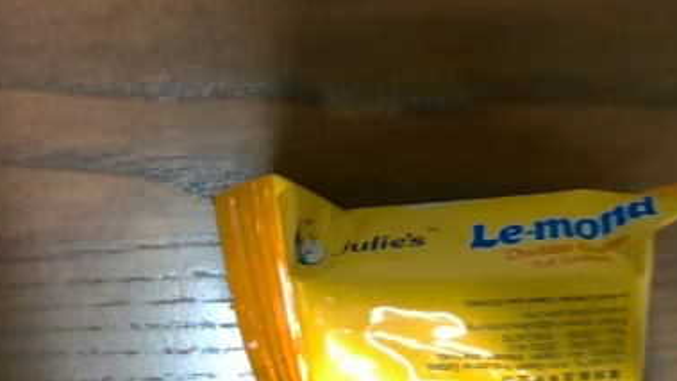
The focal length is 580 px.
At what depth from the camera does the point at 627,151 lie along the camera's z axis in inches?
3.92

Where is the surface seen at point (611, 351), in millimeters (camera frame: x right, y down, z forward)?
(42, 25, 84)

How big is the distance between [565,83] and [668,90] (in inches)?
0.71

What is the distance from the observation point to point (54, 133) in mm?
119

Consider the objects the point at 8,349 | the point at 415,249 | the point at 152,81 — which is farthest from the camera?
the point at 8,349

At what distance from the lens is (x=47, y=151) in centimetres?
12.0

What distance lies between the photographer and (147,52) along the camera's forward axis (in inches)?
4.40

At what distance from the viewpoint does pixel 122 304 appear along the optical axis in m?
0.13

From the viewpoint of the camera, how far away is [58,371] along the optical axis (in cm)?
13.3

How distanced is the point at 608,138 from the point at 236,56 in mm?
69

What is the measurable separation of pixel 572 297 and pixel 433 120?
0.04 metres

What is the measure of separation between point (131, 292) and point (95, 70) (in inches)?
1.76

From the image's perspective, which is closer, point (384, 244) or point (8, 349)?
point (384, 244)

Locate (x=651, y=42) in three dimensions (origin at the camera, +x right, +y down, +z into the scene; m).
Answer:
(0.054, -0.026, 0.095)

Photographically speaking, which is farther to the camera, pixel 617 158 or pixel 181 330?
pixel 181 330

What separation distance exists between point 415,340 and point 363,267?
0.046ft

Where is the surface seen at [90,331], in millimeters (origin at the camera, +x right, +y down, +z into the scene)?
(-52, 30, 129)

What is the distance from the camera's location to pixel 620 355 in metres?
0.08

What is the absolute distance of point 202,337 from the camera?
0.12 metres

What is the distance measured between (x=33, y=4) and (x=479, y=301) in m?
0.10

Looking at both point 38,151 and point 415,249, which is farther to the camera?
point 38,151

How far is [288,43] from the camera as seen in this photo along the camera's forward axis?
107 mm

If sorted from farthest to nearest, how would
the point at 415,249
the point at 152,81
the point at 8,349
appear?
1. the point at 8,349
2. the point at 152,81
3. the point at 415,249
